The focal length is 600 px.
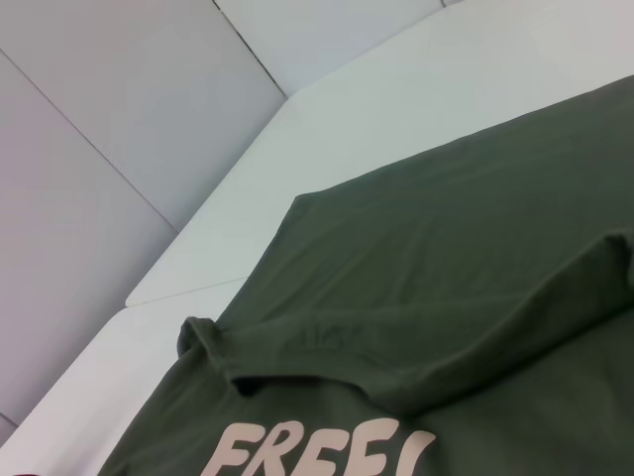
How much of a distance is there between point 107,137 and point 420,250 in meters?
0.716

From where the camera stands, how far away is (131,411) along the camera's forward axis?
63.1cm

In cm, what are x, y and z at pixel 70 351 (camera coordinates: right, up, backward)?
(-38.9, -17.3, -93.6)

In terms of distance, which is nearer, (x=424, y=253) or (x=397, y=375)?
(x=397, y=375)

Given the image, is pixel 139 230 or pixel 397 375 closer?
pixel 397 375

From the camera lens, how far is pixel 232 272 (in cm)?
74.5

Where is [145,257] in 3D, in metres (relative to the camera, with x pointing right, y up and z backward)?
(-0.307, -0.030, -1.041)

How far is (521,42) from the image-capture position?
27.14 inches

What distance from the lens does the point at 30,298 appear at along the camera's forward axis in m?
0.907

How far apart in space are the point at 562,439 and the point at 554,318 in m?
0.059

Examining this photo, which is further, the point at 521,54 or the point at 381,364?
the point at 521,54

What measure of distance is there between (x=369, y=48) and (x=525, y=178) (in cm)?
73.3

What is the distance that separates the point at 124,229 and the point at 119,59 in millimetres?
298

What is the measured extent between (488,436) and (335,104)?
79.3 centimetres

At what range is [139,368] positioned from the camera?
70.7 centimetres

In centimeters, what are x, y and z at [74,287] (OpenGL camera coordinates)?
(-39.1, -7.4, -95.4)

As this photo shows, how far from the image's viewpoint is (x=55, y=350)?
36.29 inches

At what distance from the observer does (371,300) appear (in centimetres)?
48.1

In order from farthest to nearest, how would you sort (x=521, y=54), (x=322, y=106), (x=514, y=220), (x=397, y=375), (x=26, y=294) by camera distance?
(x=322, y=106)
(x=26, y=294)
(x=521, y=54)
(x=514, y=220)
(x=397, y=375)

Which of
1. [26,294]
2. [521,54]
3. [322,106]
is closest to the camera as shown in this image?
[521,54]

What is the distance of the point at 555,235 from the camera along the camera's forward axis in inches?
15.59

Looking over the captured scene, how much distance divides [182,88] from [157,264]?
0.349 meters

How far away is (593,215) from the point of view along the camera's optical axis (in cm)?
38.6
